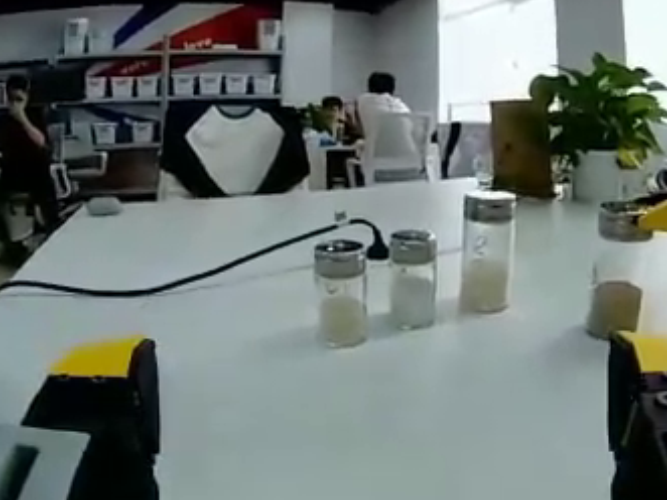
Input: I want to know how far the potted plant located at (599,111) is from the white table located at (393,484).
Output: I'd say 0.911 metres.
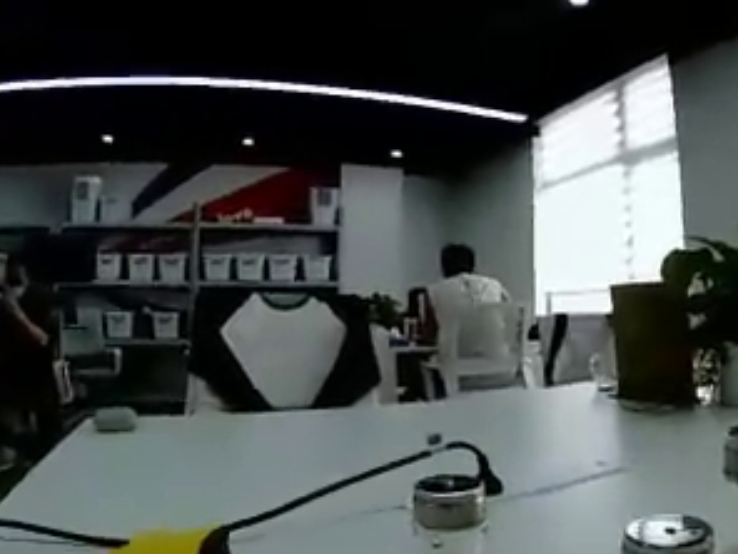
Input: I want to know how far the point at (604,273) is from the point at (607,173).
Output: I'd say 0.757 metres.
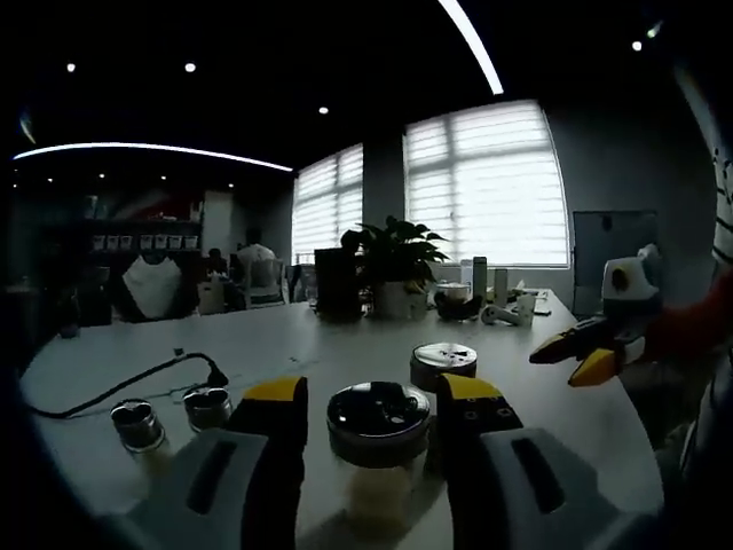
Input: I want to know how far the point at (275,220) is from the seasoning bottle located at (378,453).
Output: I'd say 5.130 metres.
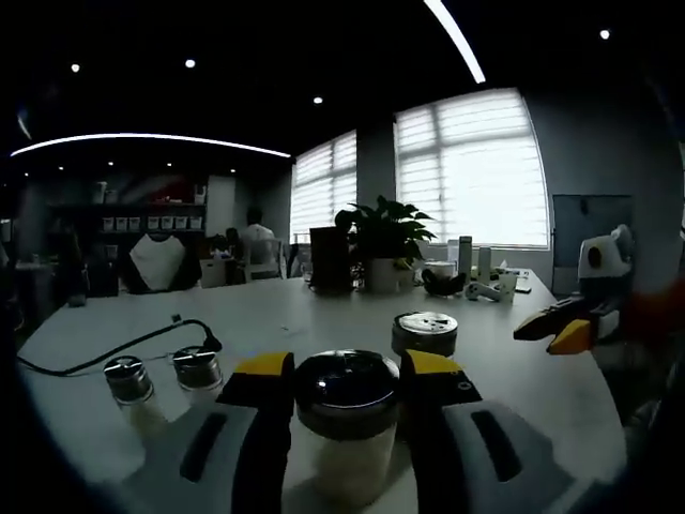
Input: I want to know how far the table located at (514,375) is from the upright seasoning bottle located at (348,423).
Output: I'd say 0.296 metres.
